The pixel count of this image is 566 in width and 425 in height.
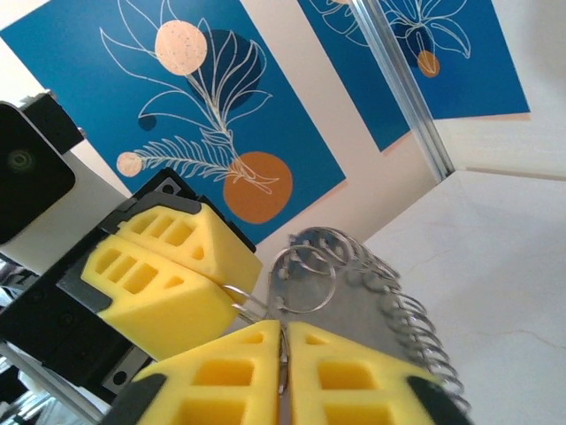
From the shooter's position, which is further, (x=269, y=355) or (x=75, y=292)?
(x=75, y=292)

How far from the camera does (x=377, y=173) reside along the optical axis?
0.863m

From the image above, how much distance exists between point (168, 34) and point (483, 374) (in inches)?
30.19

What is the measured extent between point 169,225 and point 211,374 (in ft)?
0.238

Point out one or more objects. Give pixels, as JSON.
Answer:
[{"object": "keyring", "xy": [353, 297]}]

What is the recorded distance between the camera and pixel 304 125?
79.1 centimetres

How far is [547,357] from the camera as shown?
1.276ft

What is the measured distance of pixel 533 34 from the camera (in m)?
0.516

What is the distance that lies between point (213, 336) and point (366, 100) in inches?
31.78

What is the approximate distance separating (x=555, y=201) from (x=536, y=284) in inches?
7.57

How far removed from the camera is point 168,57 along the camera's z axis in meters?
0.691

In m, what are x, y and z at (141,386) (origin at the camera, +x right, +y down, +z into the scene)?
(-0.025, 0.031, 0.060)

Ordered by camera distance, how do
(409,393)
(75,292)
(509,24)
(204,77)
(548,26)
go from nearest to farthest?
(409,393) < (75,292) < (548,26) < (509,24) < (204,77)

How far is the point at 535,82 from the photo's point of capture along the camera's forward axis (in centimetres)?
55.8

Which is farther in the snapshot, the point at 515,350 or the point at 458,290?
the point at 458,290

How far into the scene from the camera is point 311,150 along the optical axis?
807 millimetres

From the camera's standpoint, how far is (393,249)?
72.7 cm

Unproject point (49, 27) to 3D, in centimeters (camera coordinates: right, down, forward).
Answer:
(-42.3, -33.7, 63.0)
